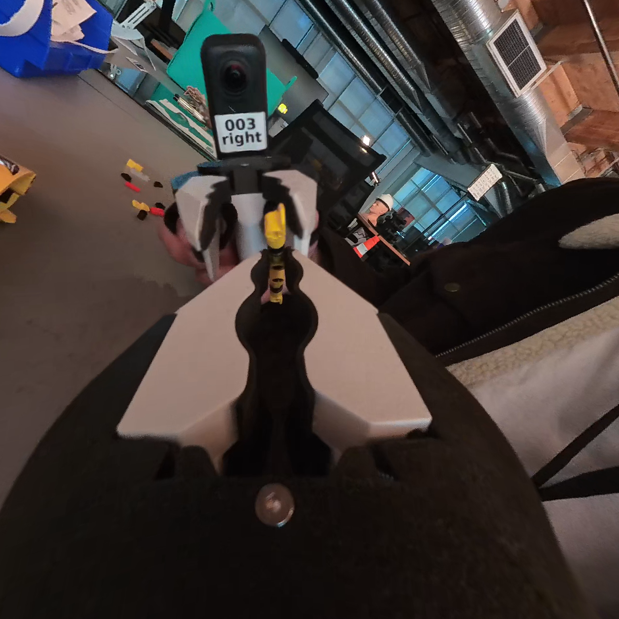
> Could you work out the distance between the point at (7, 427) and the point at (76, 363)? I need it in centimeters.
4.2 cm
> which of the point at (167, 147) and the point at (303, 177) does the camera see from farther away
The point at (167, 147)
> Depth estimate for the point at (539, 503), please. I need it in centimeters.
6.1 cm
